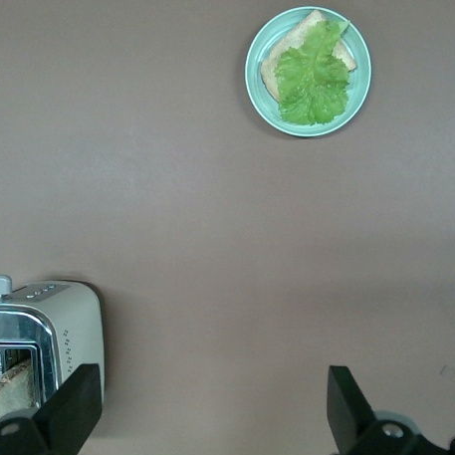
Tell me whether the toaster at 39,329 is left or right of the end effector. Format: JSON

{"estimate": "left"}

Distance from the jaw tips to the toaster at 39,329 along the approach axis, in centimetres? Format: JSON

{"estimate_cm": 33.3}

